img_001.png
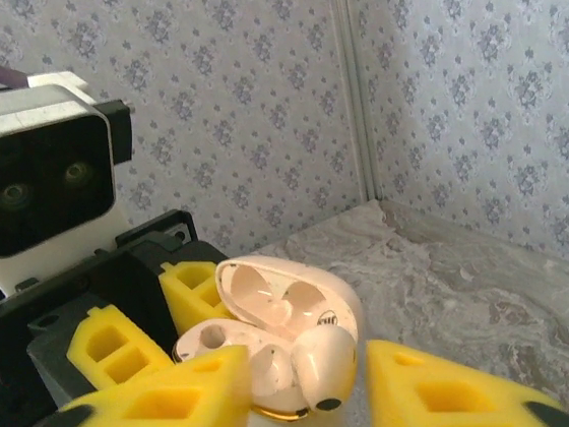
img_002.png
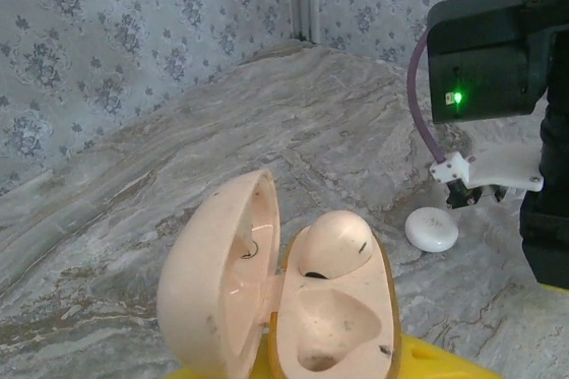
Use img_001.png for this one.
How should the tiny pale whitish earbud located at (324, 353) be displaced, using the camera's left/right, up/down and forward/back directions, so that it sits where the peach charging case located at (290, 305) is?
0.9 cm left, 0.4 cm up and 2.9 cm forward
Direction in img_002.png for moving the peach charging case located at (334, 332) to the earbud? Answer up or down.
up
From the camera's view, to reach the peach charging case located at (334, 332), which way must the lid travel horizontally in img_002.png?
right
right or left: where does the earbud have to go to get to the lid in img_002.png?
left
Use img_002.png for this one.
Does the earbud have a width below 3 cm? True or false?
true
